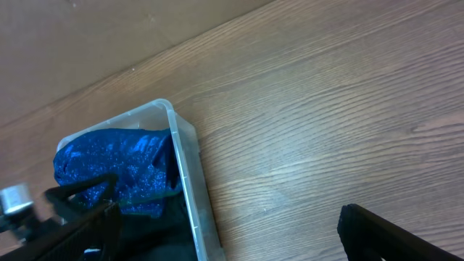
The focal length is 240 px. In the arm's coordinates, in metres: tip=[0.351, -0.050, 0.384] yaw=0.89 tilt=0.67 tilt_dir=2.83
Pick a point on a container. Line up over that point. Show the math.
Container: at (155, 117)
Where the gripper would land: (286, 184)
Offset right in the picture ≈ -0.242 m
Offset up in the picture ≈ 0.129 m
Picture right, in the arm's axes = (cos(yaw), sin(yaw)) = (cos(0.89), sin(0.89)) = (0.629, 0.777)
Picture up, in the arm's axes = (-sin(yaw), cos(yaw)) = (-0.777, 0.629)
Move = offset right × picture right + offset up × picture up = -0.242 × (0.629, 0.777) + 0.129 × (-0.777, 0.629) = (-0.252, -0.107) m
Goal = tip + move = (0.351, -0.050) + (-0.252, -0.107) = (0.099, -0.157) m
Length of the move = √((-0.252)² + (-0.107)²) = 0.274 m
Lined up already (within 0.02 m)? 0.274 ≥ 0.02, so no
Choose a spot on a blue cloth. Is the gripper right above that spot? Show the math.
Blue cloth: at (131, 153)
Where the gripper would land: (286, 184)
Offset right in the picture ≈ -0.254 m
Offset up in the picture ≈ 0.053 m
Picture right, in the arm's axes = (cos(yaw), sin(yaw)) = (cos(0.89), sin(0.89)) = (0.629, 0.777)
Picture up, in the arm's axes = (-sin(yaw), cos(yaw)) = (-0.777, 0.629)
Move = offset right × picture right + offset up × picture up = -0.254 × (0.629, 0.777) + 0.053 × (-0.777, 0.629) = (-0.201, -0.164) m
Goal = tip + move = (0.351, -0.050) + (-0.201, -0.164) = (0.150, -0.214) m
Length of the move = √((-0.201)² + (-0.164)²) = 0.259 m
Lined up (within 0.02 m)? 0.259 ≥ 0.02, so no
